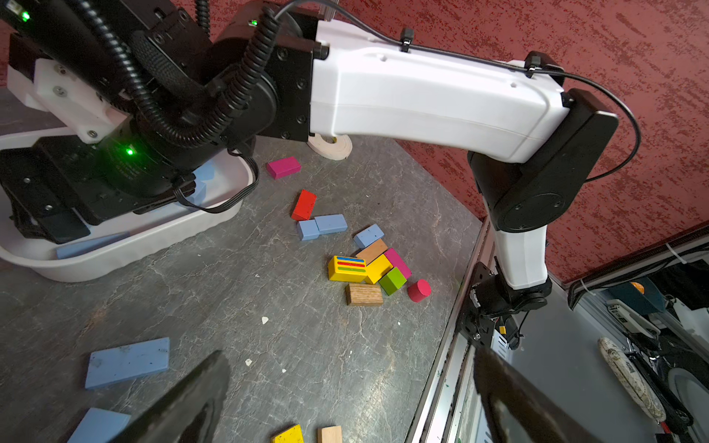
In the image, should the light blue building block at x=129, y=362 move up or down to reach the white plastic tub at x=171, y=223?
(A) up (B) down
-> A
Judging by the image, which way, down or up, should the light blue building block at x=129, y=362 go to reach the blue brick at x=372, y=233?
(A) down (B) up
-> B
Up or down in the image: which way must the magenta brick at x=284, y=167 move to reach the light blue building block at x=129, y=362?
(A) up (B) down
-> B
